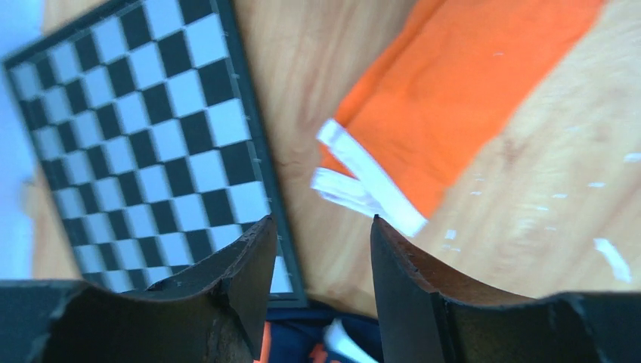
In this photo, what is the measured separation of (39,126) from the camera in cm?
37.7

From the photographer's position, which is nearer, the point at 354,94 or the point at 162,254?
the point at 354,94

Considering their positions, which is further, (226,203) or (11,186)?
(11,186)

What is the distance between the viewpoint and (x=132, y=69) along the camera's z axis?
1.019 ft

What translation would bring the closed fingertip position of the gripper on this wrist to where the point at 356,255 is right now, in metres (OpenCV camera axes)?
(0.028, 0.046, 0.144)

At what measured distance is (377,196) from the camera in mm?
253

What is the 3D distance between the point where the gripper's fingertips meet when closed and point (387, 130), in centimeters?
11.7

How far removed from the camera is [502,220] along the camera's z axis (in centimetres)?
24.4

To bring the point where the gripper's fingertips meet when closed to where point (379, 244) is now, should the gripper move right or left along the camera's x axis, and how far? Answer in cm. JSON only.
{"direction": "right", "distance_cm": 2.1}

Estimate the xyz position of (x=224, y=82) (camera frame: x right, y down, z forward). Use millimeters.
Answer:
(-87, -87, 278)

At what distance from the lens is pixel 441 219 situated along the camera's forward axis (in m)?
0.260

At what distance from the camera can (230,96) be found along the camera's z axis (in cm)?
27.9

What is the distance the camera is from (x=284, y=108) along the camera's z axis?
287 millimetres

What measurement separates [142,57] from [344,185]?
0.738ft

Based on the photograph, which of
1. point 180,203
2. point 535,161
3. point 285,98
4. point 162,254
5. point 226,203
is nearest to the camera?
point 535,161

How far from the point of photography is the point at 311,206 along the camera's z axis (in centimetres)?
29.8

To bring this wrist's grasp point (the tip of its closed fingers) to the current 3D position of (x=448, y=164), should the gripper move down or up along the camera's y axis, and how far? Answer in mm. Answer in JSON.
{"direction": "up", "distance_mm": 32}

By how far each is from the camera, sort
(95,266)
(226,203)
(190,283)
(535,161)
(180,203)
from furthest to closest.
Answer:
1. (95,266)
2. (180,203)
3. (226,203)
4. (535,161)
5. (190,283)

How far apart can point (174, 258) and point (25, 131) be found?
249mm

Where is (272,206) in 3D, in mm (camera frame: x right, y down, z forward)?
(-47, 19, 288)

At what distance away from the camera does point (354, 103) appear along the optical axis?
25.2cm

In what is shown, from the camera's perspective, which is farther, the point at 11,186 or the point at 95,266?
the point at 11,186

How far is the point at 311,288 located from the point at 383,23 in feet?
0.792

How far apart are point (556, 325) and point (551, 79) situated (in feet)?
0.768

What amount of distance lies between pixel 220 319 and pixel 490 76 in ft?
0.689

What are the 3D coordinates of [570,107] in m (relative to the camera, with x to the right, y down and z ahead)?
(0.162, -0.051, 0.214)

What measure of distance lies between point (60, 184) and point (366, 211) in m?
0.369
